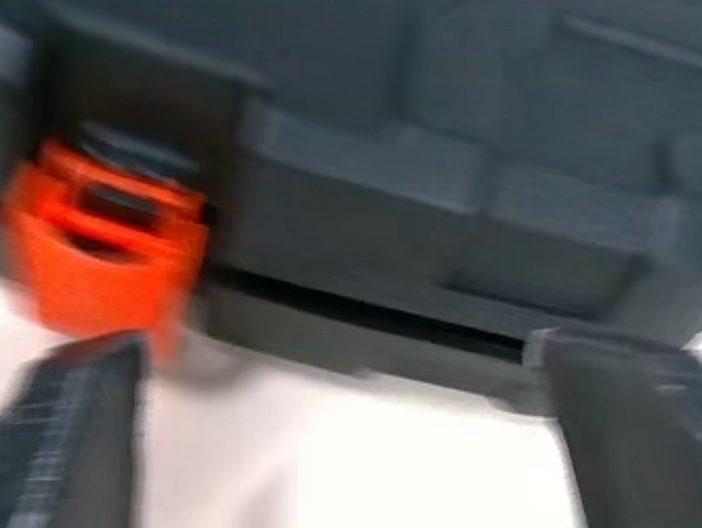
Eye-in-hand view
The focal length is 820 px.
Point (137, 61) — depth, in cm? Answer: The estimated depth of point (137, 61) from the camera is 12.6 cm.
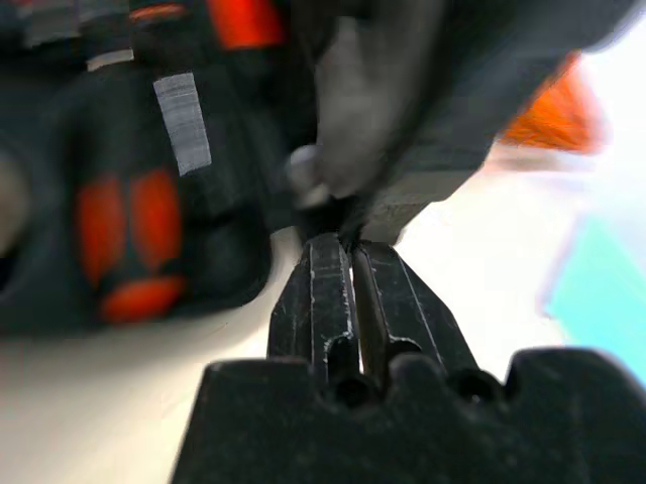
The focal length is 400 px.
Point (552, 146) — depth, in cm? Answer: The estimated depth of point (552, 146) from the camera is 36.9 cm.
